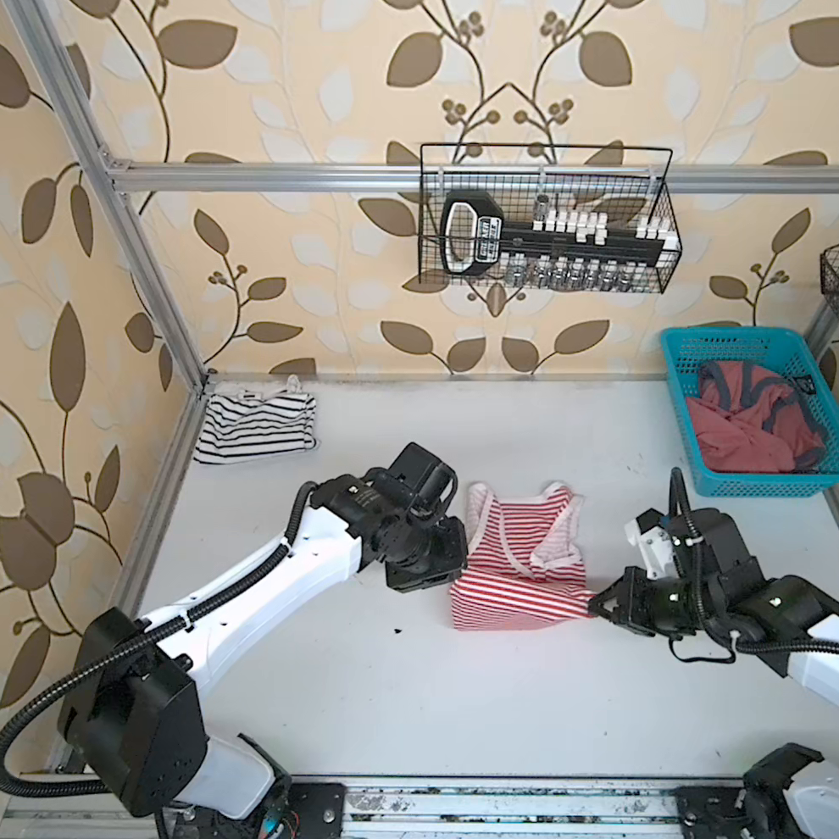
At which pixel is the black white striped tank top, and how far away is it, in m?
(239, 422), 1.132 m
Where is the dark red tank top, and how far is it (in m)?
(746, 419), 1.081 m
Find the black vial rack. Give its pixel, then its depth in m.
(563, 249), 0.849 m
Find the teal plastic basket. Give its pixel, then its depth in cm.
(763, 418), 108.9 cm
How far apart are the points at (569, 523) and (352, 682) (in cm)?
42.0
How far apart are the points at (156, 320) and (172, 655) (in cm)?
85.4
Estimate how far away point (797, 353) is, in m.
1.14
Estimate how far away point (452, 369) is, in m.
1.25
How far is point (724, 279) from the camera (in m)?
1.09
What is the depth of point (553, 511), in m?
1.02
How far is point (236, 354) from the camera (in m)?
1.23
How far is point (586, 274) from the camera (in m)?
0.90
